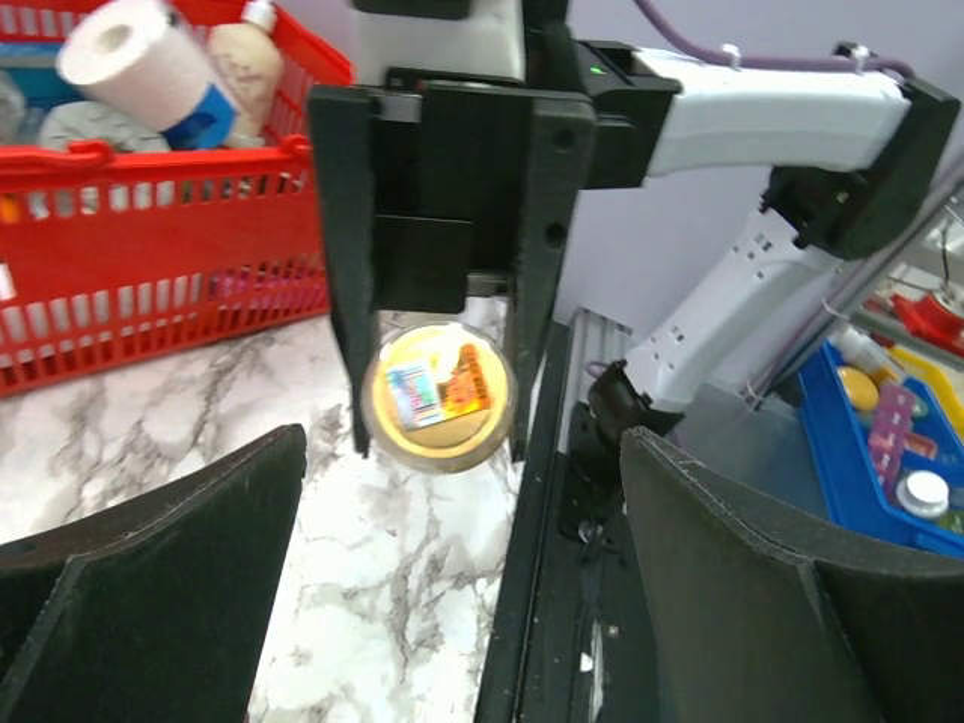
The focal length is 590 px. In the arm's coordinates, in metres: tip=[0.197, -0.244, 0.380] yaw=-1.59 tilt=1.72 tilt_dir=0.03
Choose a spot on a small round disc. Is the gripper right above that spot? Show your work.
Small round disc: at (440, 383)
Where the gripper would land: (448, 470)
Error right in the image ≈ -0.006 m
Error up in the image ≈ 0.020 m
Image right, in the arm's axes = (cos(yaw), sin(yaw)) = (cos(-1.59), sin(-1.59)) = (-0.019, -1.000)
Image up, in the arm's axes = (-sin(yaw), cos(yaw)) = (1.000, -0.019)
Move = error right × image right + error up × image up = -0.006 × (-0.019, -1.000) + 0.020 × (1.000, -0.019) = (0.020, 0.006) m
New position = tip + move = (0.197, -0.244) + (0.020, 0.006) = (0.217, -0.238) m
Distance to move = √(0.020² + 0.006²) = 0.021 m
Lined up (within 0.02 m)? 0.021 ≥ 0.02, so no
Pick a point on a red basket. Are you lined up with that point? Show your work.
Red basket: at (139, 256)
Where the gripper would land: (448, 470)
Error right in the image ≈ -0.216 m
Error up in the image ≈ 0.307 m
Image right, in the arm's axes = (cos(yaw), sin(yaw)) = (cos(-1.59), sin(-1.59)) = (-0.019, -1.000)
Image up, in the arm's axes = (-sin(yaw), cos(yaw)) = (1.000, -0.019)
Move = error right × image right + error up × image up = -0.216 × (-0.019, -1.000) + 0.307 × (1.000, -0.019) = (0.311, 0.210) m
New position = tip + move = (0.197, -0.244) + (0.311, 0.210) = (0.508, -0.034) m
Distance to move = √(0.311² + 0.210²) = 0.375 m
Lined up (within 0.02 m)? 0.375 ≥ 0.02, so no
